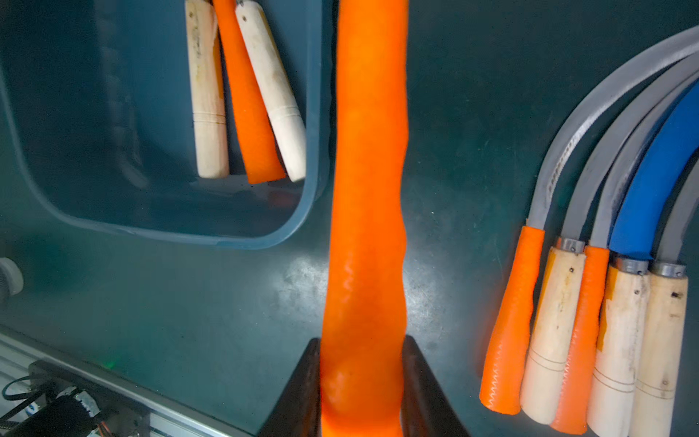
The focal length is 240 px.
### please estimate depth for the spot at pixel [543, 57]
Approximately 170mm.

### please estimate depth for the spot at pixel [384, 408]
Approximately 73mm.

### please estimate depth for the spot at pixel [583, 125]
Approximately 170mm.

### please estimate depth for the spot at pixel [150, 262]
Approximately 282mm.

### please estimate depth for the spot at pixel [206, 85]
Approximately 195mm.

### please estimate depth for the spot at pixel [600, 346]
Approximately 183mm.

